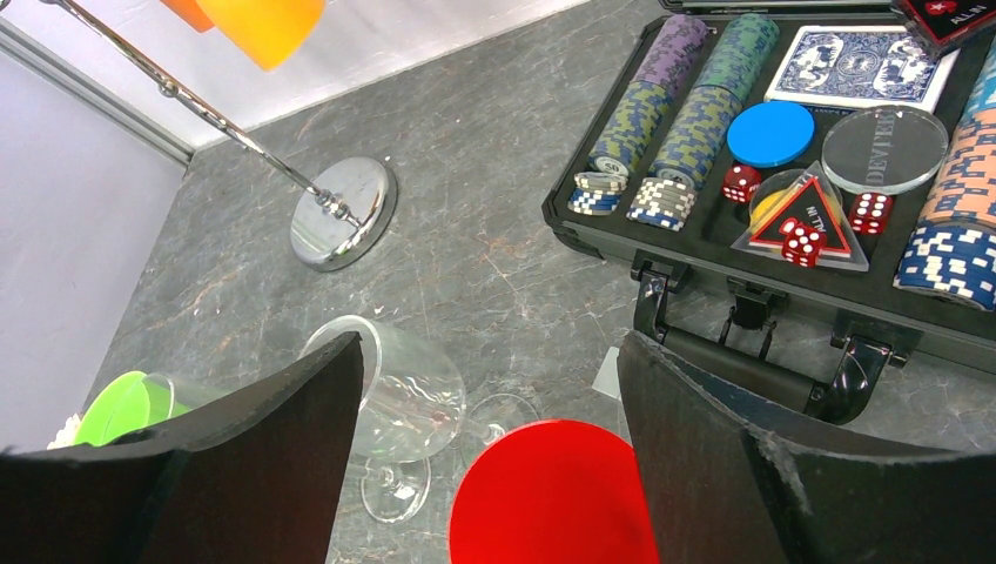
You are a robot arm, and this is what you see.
For the case @ column 890, row 322, what's the left/right correction for the gripper (inches)?
Answer:
7.9 in to the right
What is the distance between the camera and the case @ column 890, row 322 (inches)?
Answer:
10.0 in
